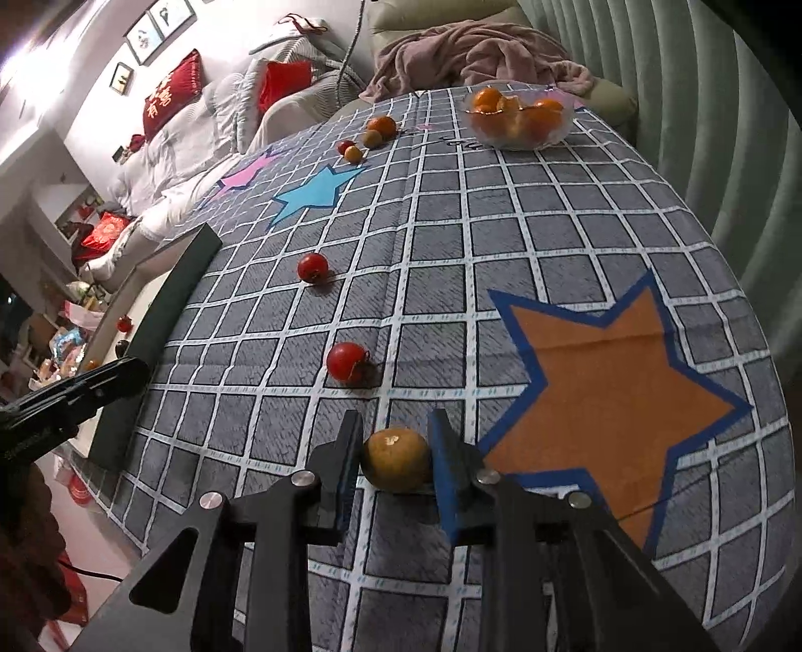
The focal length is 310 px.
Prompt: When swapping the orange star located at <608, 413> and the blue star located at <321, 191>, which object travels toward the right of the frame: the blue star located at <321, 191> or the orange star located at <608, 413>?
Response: The blue star

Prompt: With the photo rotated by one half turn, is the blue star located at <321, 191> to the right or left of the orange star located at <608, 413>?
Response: Right

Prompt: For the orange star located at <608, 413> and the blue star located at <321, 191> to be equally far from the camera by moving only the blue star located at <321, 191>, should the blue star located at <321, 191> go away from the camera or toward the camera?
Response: Toward the camera

